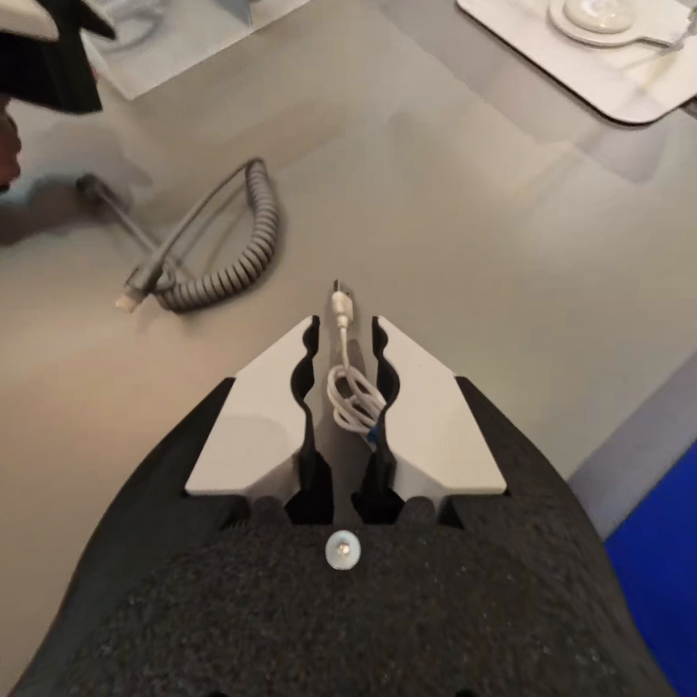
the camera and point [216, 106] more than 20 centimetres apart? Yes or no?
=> Yes
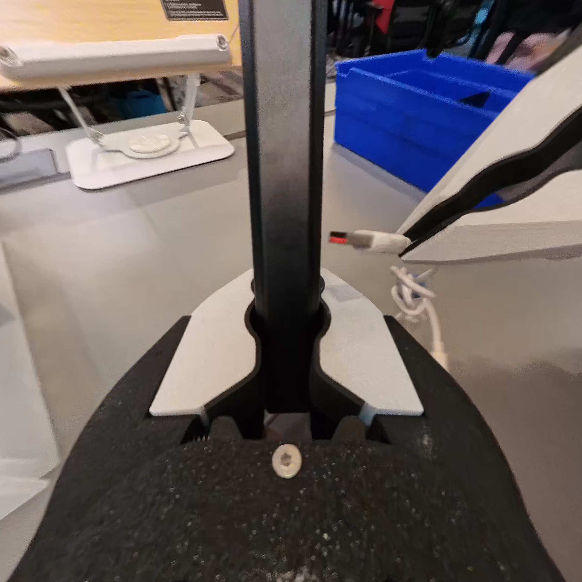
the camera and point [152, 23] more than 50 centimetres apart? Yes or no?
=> No
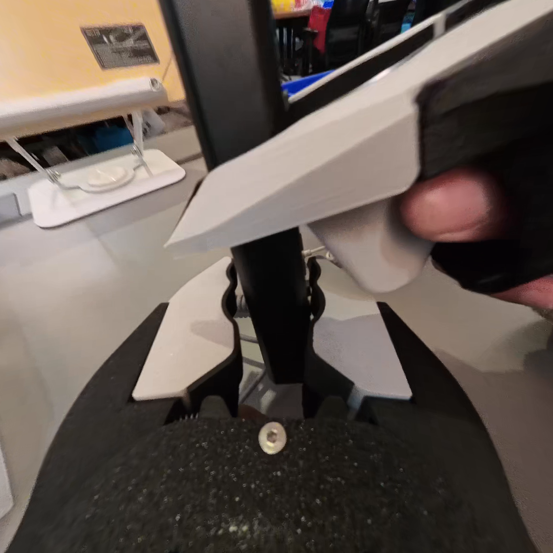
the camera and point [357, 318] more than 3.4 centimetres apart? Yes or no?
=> Yes
